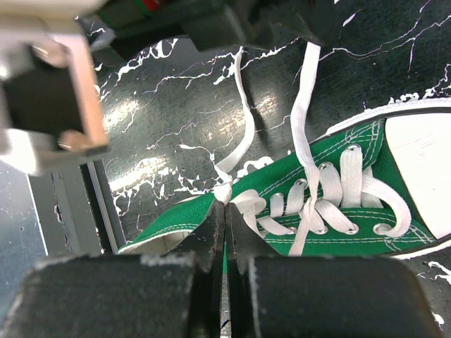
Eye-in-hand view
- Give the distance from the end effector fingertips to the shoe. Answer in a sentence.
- The gap is 7.4cm.
